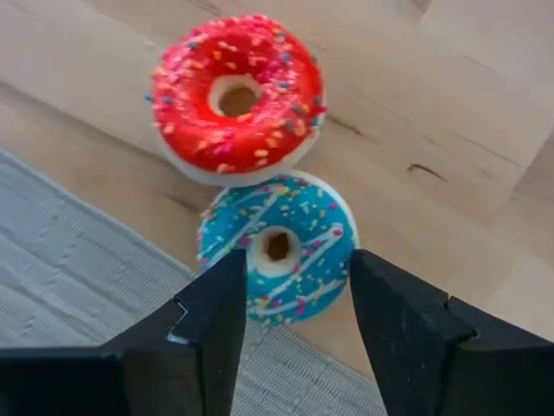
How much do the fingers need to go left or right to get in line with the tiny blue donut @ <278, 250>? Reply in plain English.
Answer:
Should be 8 millimetres left.
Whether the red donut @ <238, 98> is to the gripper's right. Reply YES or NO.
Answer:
NO
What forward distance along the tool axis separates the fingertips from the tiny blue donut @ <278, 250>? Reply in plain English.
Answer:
7 millimetres forward.
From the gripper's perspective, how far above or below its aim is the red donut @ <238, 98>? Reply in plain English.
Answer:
Estimate: 47 millimetres up.
